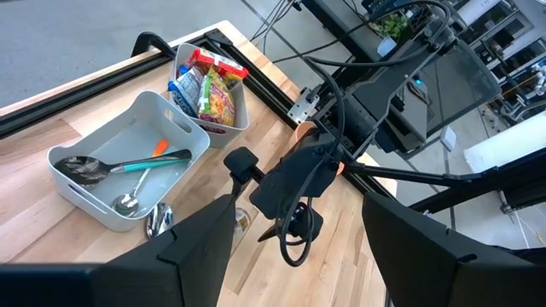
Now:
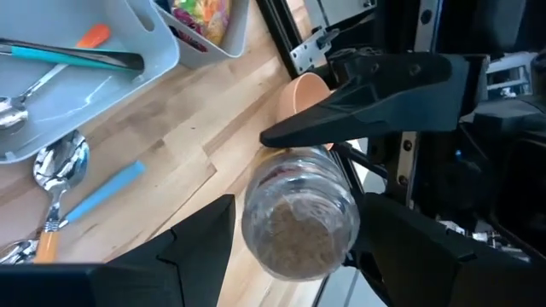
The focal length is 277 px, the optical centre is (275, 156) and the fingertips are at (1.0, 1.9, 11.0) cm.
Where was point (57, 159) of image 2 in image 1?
[157, 220]
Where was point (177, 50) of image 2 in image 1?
[208, 139]
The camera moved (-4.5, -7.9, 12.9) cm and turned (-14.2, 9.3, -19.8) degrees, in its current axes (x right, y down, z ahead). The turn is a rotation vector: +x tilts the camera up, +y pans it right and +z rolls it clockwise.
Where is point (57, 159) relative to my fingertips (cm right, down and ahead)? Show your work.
Same point in image 1: (157, 220)
Lens distortion: small
With the camera's turn undone = (157, 220) rotated by (14.2, -9.3, 19.8) degrees = (97, 99)
Parallax in y = 99 - 159 = -60 px
Pixels from centre = 99 - 156 = -57 px
Depth = (focal length · move down - pixels from centre · move ahead) / parallax = (277 · (-7.9) - (-57) · 12.9) / (-60) = (-2188.3 - (-735.3)) / (-60) = -1453 / (-60) = 24.2 cm
Right of the camera ≈ -19.3 cm
Down from the camera ≈ 0.3 cm
From the fingertips = (right, down, depth) - fingertips = (-19.3, 0.3, 24.2) - (1.0, 1.9, 11.0) = (-20.3, -1.6, 13.2) cm
Is that point where the fingertips would close? no
